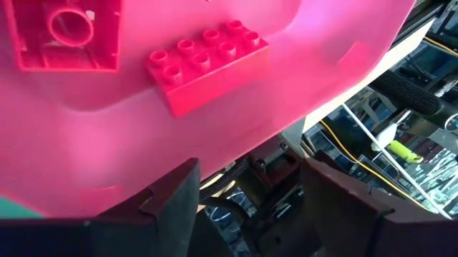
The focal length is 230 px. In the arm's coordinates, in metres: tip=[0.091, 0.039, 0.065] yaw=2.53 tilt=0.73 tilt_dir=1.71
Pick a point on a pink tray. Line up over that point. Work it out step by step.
Pink tray: pixel (215, 135)
Spot straight below the gripper: (210, 113)
Error right in the picture: about -0.003 m
Error up in the picture: about -0.007 m
Picture right, in the arm's axes = (cos(yaw), sin(yaw)) = (cos(2.53), sin(2.53)) = (-0.819, 0.574)
Picture up, in the arm's axes = (-sin(yaw), cos(yaw)) = (-0.574, -0.819)
Move = error right * picture right + error up * picture up = -0.003 * (-0.819, 0.574) + (-0.007) * (-0.574, -0.819) = (0.006, 0.004) m
Goal = tip + move = (0.091, 0.039) + (0.006, 0.004) = (0.097, 0.043) m
Length of the move = sqrt(0.006^2 + 0.004^2) = 0.007 m
Lined up to begin with (within 0.02 m)? 0.007 < 0.02, so yes
